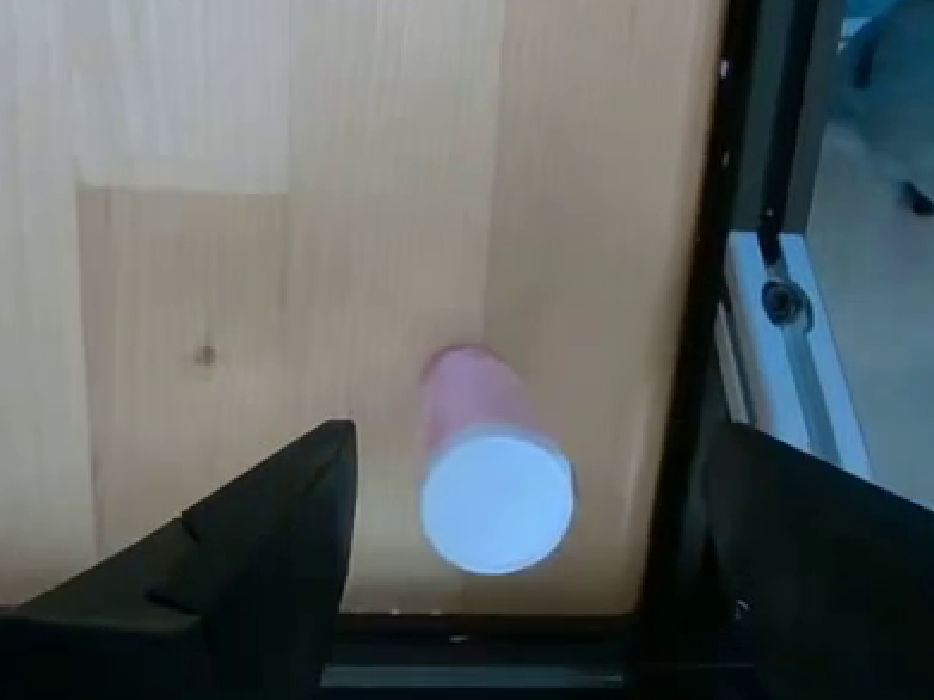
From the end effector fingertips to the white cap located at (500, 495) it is 1.0 inches.
